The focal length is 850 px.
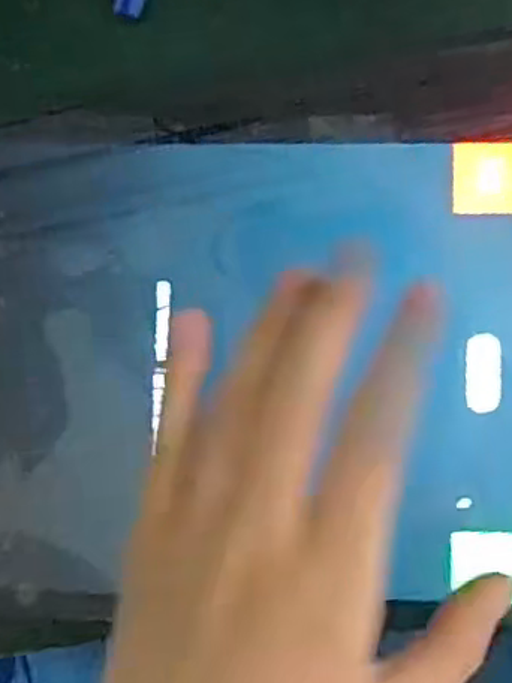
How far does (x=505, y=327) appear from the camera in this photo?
0.821 feet

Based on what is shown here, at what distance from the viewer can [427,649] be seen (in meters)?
0.229

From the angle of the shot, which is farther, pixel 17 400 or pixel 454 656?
pixel 17 400

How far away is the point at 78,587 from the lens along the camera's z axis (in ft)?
0.849

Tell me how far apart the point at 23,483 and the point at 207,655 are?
0.279 ft

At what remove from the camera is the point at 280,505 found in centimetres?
20.8

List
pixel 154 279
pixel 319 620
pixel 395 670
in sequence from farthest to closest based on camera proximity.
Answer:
pixel 154 279 → pixel 395 670 → pixel 319 620

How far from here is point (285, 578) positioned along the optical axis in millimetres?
205

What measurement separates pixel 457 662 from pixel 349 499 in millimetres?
58

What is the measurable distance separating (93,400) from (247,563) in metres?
0.075

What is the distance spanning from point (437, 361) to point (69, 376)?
110 millimetres

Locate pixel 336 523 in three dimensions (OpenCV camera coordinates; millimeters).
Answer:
(19, 43, 206)

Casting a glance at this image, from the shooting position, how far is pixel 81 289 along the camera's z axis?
25.3 centimetres

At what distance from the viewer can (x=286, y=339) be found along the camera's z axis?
21.2 centimetres

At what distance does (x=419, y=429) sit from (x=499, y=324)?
3.8 centimetres

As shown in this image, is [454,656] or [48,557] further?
[48,557]

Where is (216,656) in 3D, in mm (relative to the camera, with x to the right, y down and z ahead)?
(-9, 73, 205)

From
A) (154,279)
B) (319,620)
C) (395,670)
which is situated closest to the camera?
(319,620)

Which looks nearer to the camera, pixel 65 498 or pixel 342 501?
pixel 342 501

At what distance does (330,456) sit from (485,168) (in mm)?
101

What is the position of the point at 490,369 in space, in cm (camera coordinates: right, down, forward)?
(6.9, 0.8, 25.2)

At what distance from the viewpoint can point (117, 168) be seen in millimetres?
266

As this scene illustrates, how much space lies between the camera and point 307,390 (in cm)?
21.0
